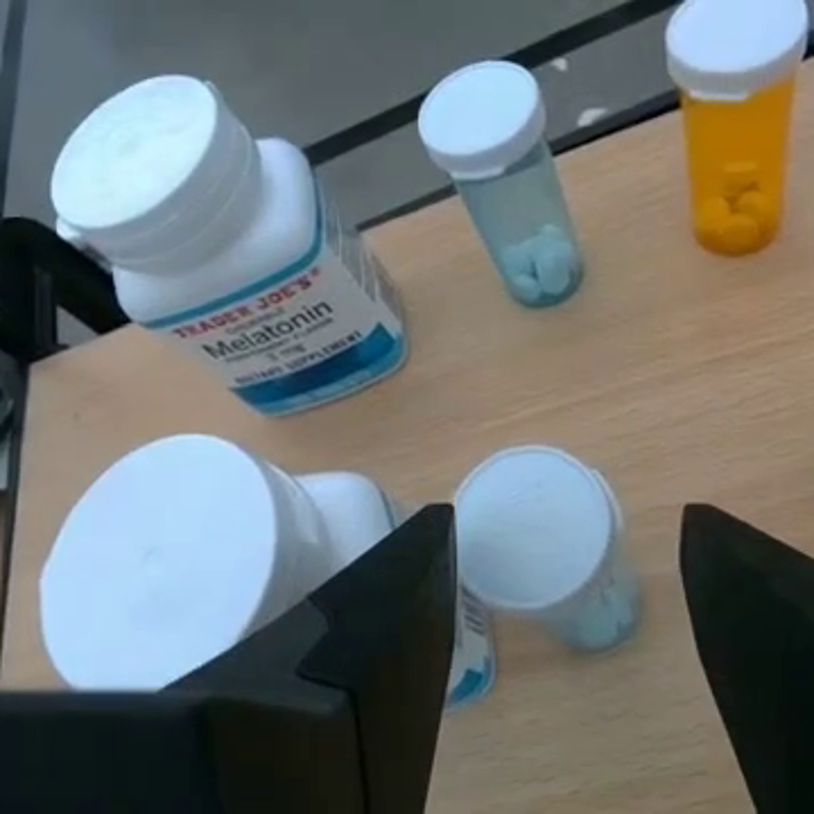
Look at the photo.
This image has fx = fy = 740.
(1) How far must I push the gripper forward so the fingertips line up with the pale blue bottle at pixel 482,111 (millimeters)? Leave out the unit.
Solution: 65
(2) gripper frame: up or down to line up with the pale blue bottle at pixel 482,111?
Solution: up
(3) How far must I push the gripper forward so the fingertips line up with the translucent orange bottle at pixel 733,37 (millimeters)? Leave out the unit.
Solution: 59
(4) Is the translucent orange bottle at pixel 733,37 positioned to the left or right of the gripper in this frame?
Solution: right
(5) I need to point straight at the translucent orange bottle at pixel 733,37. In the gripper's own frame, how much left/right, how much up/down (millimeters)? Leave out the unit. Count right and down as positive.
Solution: 35, -76
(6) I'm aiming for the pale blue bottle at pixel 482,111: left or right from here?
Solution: left
